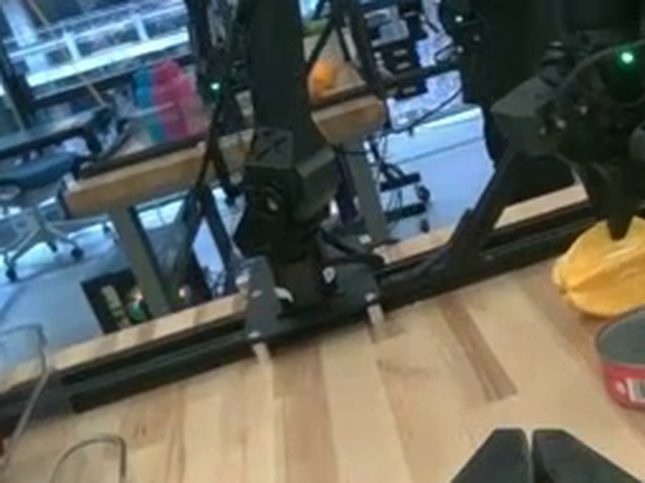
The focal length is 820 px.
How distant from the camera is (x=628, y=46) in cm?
51.3

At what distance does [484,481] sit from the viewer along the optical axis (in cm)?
8.3

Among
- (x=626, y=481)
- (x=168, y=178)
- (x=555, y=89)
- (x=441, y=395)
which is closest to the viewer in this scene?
(x=626, y=481)

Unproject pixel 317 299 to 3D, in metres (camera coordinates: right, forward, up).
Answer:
(-0.002, 0.760, -0.054)

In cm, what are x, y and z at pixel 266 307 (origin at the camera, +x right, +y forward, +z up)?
(-4.9, 78.2, -6.2)

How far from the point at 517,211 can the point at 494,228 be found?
49 mm

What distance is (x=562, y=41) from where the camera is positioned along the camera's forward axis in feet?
1.767

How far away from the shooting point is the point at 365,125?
1.965m

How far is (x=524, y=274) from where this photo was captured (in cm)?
73.2

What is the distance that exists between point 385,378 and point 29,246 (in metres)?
4.071

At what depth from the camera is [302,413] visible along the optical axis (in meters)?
0.621

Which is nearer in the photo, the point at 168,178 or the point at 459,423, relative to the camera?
the point at 459,423

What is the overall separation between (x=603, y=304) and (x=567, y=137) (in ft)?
0.485

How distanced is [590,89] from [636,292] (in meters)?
0.172

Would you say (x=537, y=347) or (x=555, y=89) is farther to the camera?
(x=537, y=347)

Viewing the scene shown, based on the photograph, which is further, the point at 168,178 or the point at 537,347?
the point at 168,178

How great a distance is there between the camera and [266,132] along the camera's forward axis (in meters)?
0.702

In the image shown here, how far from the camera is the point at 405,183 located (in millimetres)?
3546

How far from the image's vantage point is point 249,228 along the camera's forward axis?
73.2 centimetres

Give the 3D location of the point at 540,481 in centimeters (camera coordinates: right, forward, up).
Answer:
(2.3, 8.4, -2.6)

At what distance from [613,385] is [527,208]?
0.362 m

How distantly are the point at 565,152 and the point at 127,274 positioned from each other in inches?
90.53

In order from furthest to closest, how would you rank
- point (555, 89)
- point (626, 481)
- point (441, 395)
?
point (441, 395)
point (555, 89)
point (626, 481)
